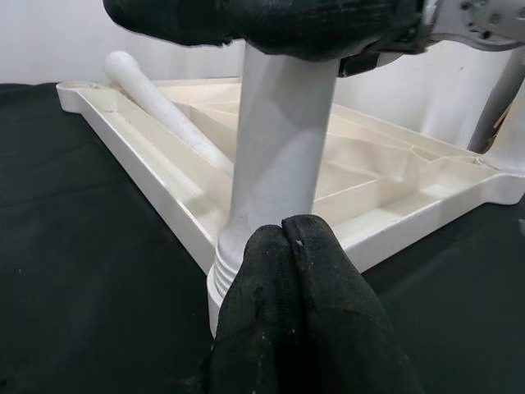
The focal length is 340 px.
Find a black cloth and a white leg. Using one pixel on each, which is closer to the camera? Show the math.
Black cloth: at (104, 305), depth ≈ 19.5 cm
White leg: at (287, 90), depth ≈ 12.2 cm
Comparison: 12.2 < 19.5
Closer: white leg
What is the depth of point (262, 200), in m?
0.142
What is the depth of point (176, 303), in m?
0.199
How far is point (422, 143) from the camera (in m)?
0.403
